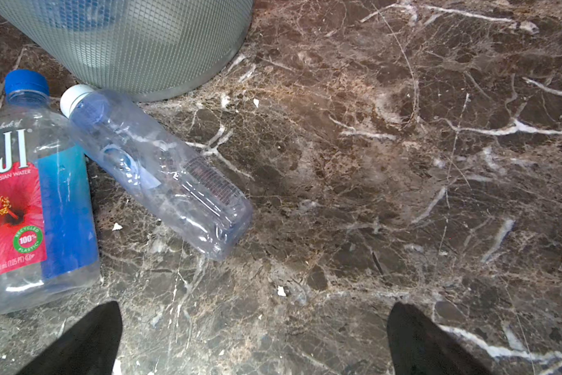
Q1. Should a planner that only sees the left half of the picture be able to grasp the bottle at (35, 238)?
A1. yes

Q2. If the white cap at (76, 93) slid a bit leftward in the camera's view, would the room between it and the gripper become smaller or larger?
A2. larger

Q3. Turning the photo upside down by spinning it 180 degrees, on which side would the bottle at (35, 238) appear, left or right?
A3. right

